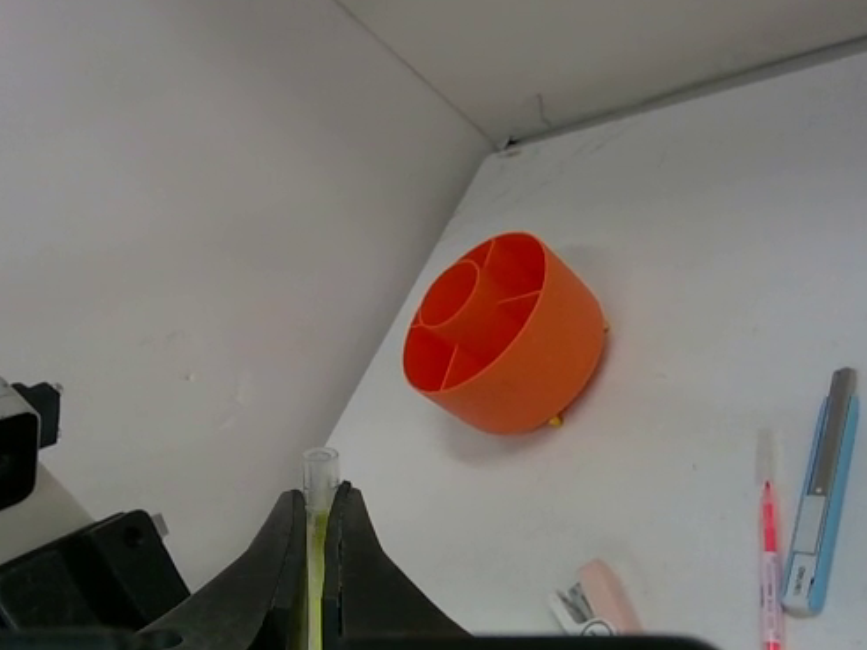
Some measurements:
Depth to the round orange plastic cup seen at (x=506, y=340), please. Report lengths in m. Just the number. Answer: 0.527
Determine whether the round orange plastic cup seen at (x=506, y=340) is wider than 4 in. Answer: yes
